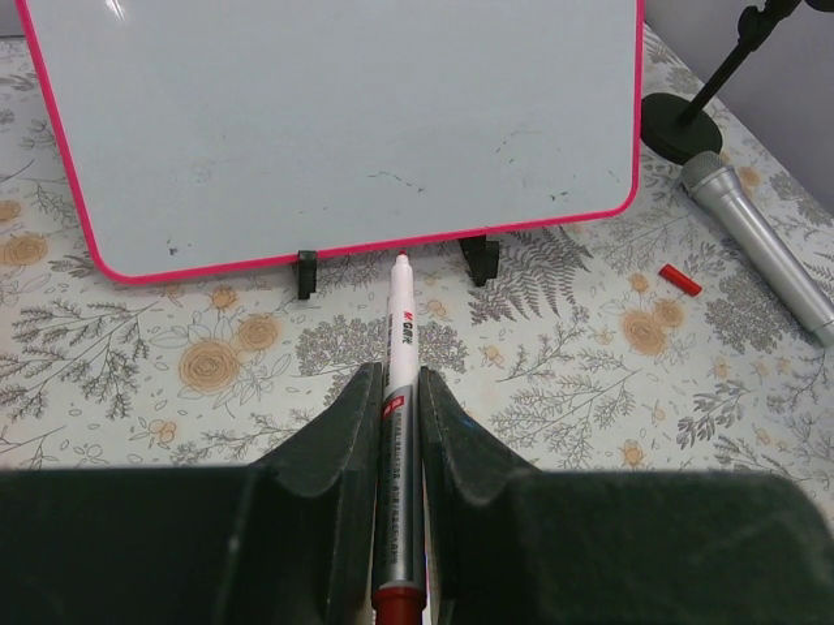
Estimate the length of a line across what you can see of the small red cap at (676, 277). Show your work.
Physical size ~ 4.3 cm
Edge pixels: (661, 267), (698, 293)
Size in the image = sqrt((698 - 661)**2 + (293 - 267)**2) = 45 px
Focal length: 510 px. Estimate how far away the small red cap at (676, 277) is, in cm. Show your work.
Distance = focal length * physical size / size in the image = 510 * 4.3 / 45 = 48.7 cm
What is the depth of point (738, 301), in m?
0.506
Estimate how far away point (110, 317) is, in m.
0.354
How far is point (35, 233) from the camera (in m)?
0.371
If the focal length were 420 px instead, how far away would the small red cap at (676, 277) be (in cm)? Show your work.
Distance = focal length * physical size / size in the image = 420 * 4.3 / 45 = 40.1 cm
